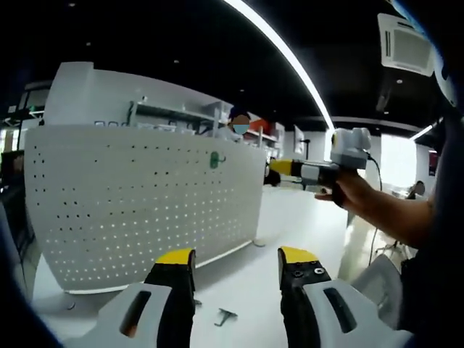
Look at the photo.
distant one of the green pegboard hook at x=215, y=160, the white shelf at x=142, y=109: The white shelf.
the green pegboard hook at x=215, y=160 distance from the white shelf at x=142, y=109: 226 cm.
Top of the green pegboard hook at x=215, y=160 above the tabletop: 33 cm.
